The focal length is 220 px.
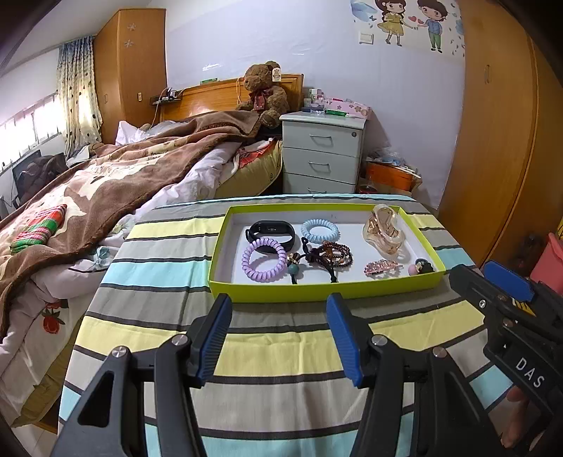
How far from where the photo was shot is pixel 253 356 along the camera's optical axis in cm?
17.4

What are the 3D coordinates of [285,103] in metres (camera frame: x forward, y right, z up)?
(1.026, 0.039, 0.772)

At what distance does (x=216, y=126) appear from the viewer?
969 mm

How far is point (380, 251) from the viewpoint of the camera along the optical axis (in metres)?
0.278

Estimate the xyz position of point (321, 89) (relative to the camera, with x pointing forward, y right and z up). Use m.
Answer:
(1.134, 0.277, 0.992)

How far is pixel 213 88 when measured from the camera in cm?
134.7

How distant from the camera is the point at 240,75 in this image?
4.202 ft

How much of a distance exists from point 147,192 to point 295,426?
0.650 meters

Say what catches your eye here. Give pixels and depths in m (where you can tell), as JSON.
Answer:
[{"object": "pale blue spiral hair tie", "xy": [319, 231]}, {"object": "black fitness band", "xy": [271, 232]}, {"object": "lime-green tray", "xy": [318, 291], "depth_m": 0.206}, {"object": "lilac spiral hair tie", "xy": [264, 260]}, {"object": "black cord hair tie", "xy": [314, 256]}, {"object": "dark beaded bracelet", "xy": [333, 254]}]

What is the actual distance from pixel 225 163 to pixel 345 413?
2.842ft

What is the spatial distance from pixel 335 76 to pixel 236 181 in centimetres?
99.3

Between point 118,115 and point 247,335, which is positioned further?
point 118,115

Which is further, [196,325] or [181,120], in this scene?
[181,120]

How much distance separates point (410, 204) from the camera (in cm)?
38.9

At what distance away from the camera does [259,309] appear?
8.42 inches

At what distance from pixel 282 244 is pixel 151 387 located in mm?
219

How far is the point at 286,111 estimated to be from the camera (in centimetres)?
106.1

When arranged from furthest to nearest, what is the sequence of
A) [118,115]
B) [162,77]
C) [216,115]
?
[162,77]
[118,115]
[216,115]
